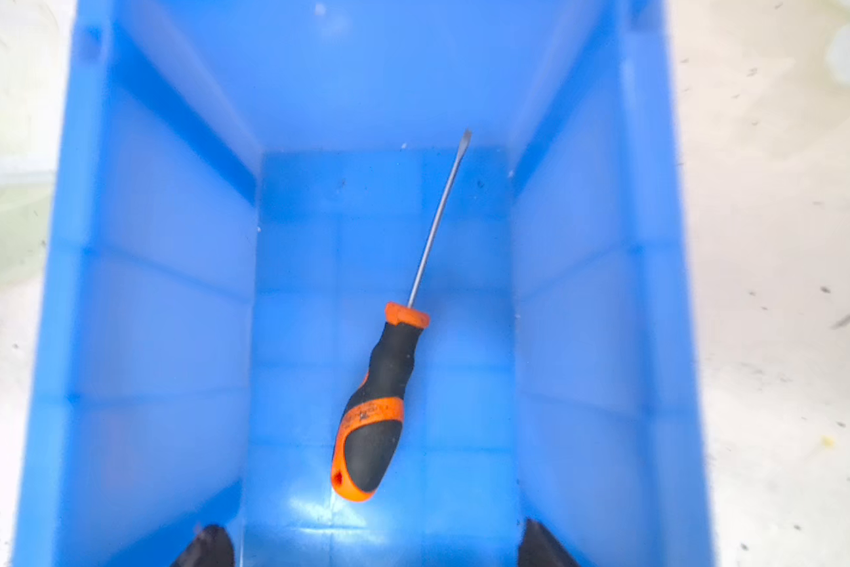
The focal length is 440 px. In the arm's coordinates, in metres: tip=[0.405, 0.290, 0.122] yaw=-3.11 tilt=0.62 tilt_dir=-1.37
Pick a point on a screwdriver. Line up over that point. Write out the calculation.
Screwdriver: at (368, 432)
Where the gripper would land: (395, 451)
Offset right in the picture ~ -0.011 m
Offset up in the picture ~ 0.008 m
Picture right, in the arm's axes = (cos(yaw), sin(yaw)) = (cos(-3.11), sin(-3.11)) = (-1.000, -0.032)
Picture up, in the arm's axes = (-sin(yaw), cos(yaw)) = (0.032, -1.000)
Move = offset right * picture right + offset up * picture up = -0.011 * (-1.000, -0.032) + 0.008 * (0.032, -1.000) = (0.011, -0.008) m
New position = tip + move = (0.405, 0.290) + (0.011, -0.008) = (0.416, 0.282) m
Length of the move = sqrt(0.011**2 + (-0.008)**2) = 0.014 m
Already lined up (within 0.02 m)? 0.014 < 0.02, so yes
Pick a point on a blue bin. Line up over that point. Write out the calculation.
Blue bin: at (299, 46)
Where the gripper would land: (395, 451)
Offset right in the picture ~ -0.028 m
Offset up in the picture ~ 0.134 m
Picture right, in the arm's axes = (cos(yaw), sin(yaw)) = (cos(-3.11), sin(-3.11)) = (-1.000, -0.032)
Picture up, in the arm's axes = (-sin(yaw), cos(yaw)) = (0.032, -1.000)
Move = offset right * picture right + offset up * picture up = -0.028 * (-1.000, -0.032) + 0.134 * (0.032, -1.000) = (0.032, -0.133) m
New position = tip + move = (0.405, 0.290) + (0.032, -0.133) = (0.437, 0.157) m
Length of the move = sqrt(0.032**2 + (-0.133)**2) = 0.137 m
Already lined up (within 0.02 m)? 0.137 >= 0.02, so no
